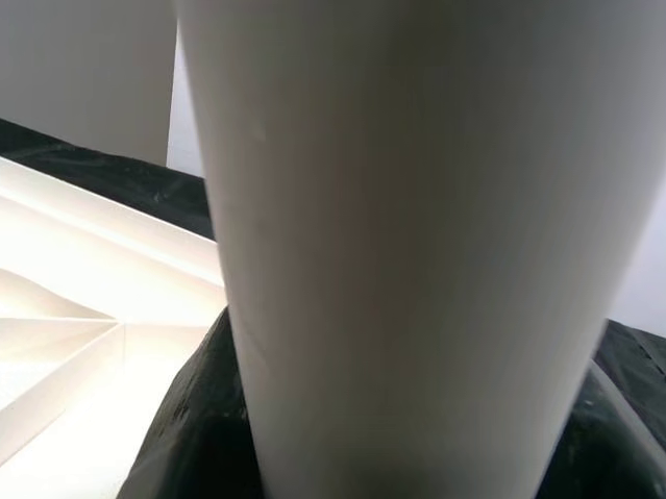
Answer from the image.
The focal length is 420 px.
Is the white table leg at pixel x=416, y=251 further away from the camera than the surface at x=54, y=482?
No
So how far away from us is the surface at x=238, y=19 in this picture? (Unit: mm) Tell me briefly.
The surface at x=238, y=19 lies at roughly 42 mm from the camera.
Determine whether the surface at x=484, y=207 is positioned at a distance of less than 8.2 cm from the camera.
Yes
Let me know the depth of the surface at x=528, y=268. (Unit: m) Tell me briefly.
The surface at x=528, y=268 lies at roughly 0.049 m from the camera.
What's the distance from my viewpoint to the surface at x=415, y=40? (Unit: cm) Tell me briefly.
From the viewpoint of this photo, the surface at x=415, y=40 is 3.9 cm away.
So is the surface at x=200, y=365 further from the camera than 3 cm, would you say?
Yes
